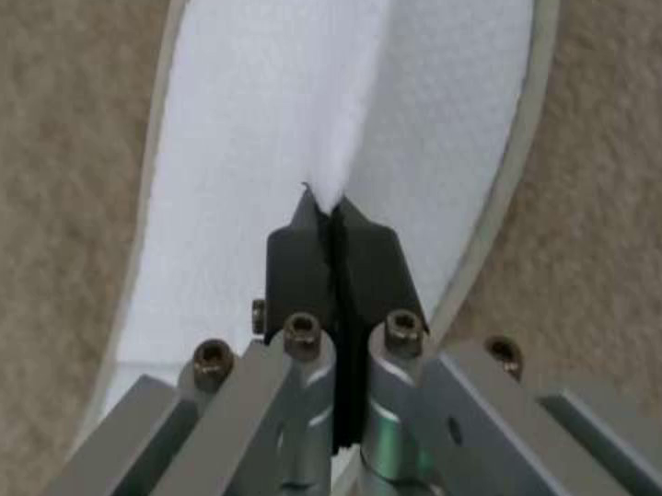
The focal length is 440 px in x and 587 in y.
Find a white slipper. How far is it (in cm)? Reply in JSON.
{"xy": [361, 33], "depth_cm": 13.6}
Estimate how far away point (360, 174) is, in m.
0.148
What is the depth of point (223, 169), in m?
0.166
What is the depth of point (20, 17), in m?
0.171
